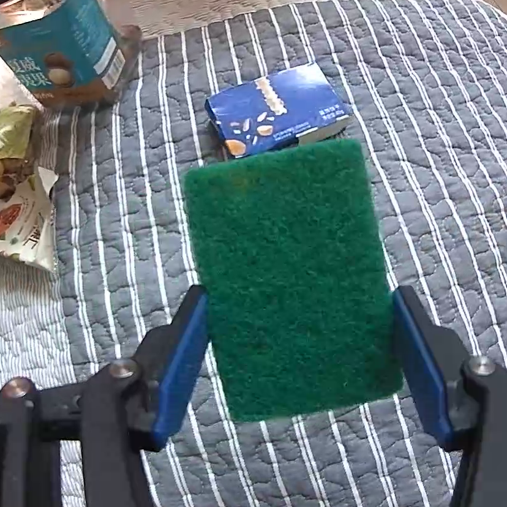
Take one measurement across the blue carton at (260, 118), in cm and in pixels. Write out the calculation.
Actual size ~ 9.3 cm
Edges: (216, 132), (337, 94)
Apparent size = sqrt((337 - 216)**2 + (132 - 94)**2) = 127 px
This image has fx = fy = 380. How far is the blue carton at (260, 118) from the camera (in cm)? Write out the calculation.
Depth = focal length * actual size / apparent size = 380 * 9.3 / 127 = 27.8 cm
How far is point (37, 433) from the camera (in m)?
0.053
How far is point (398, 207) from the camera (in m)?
0.266
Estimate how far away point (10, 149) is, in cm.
23.9
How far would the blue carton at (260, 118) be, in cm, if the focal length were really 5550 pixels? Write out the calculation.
Depth = focal length * actual size / apparent size = 5550 * 9.3 / 127 = 406.4 cm
